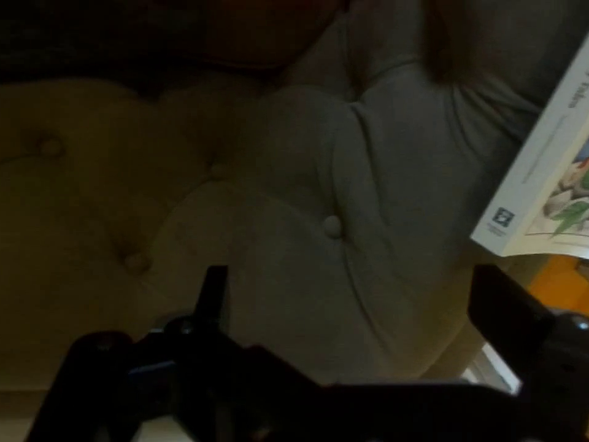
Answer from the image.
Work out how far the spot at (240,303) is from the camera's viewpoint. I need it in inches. 14.8
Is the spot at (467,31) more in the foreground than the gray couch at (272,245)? Yes
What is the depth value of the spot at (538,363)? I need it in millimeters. 96
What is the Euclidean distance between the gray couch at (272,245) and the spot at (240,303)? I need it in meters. 0.060
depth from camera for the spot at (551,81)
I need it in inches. 10.1
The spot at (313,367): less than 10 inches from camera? No
